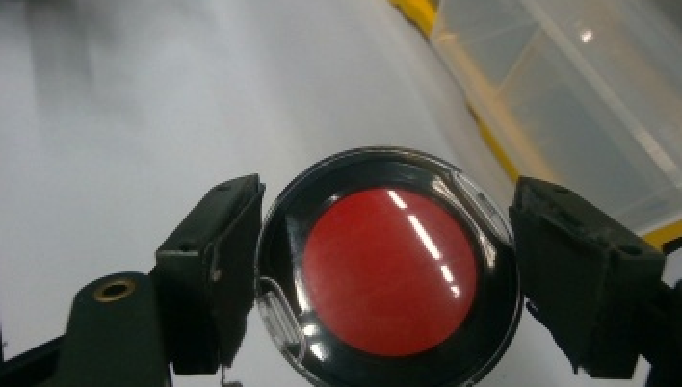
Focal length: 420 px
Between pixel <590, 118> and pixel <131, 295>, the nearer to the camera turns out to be pixel <131, 295>.
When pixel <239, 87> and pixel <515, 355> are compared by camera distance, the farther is pixel <239, 87>.
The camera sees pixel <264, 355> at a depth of 24.1 centimetres.
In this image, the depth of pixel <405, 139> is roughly 30.5 centimetres.
